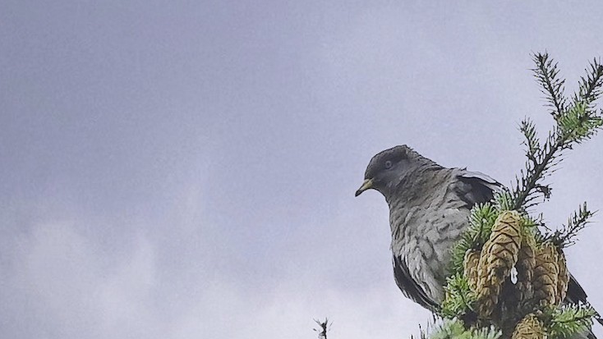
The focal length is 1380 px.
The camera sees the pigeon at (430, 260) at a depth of 1.40 m.
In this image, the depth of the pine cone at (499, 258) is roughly 0.98 m.
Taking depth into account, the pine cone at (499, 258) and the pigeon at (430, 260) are 0.43 m apart.
